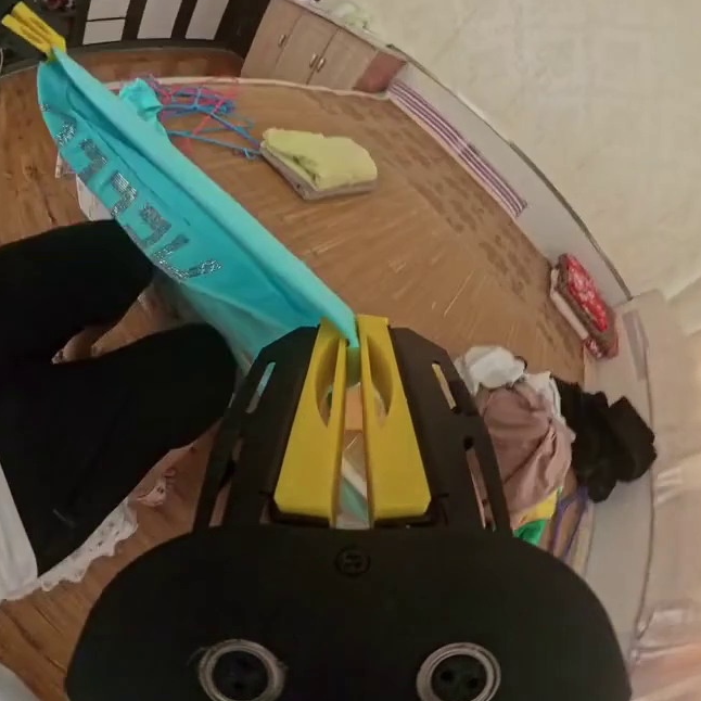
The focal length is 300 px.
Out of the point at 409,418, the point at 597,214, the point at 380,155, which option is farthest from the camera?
the point at 597,214

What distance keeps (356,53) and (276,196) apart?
1502 mm

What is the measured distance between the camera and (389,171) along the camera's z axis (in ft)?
3.440

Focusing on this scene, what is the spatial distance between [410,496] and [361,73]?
6.823 feet

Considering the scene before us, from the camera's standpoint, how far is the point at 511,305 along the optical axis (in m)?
1.093

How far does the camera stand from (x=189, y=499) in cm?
74.2

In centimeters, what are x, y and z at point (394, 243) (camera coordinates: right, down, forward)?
(12.7, -30.5, 83.6)

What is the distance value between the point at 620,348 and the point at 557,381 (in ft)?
2.685

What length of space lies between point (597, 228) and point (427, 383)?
7.065 feet

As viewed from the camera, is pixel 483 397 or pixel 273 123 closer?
pixel 483 397

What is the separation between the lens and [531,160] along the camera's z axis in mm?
1441

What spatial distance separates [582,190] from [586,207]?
0.363 ft

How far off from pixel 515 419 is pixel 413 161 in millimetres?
1259

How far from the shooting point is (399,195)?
997 millimetres

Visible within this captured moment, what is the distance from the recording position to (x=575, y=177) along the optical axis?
1348 millimetres

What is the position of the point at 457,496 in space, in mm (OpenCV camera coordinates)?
(24, 33, 62)

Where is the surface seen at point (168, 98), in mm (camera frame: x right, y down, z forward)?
(-521, -700, 582)

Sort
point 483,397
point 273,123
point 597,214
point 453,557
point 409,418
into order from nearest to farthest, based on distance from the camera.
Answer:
point 453,557
point 409,418
point 483,397
point 273,123
point 597,214

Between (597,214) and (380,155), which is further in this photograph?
(597,214)

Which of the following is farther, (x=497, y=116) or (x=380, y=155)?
(x=497, y=116)

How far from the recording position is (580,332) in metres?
1.382

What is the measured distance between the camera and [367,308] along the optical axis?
2.158 feet

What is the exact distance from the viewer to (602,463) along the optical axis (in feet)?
2.588
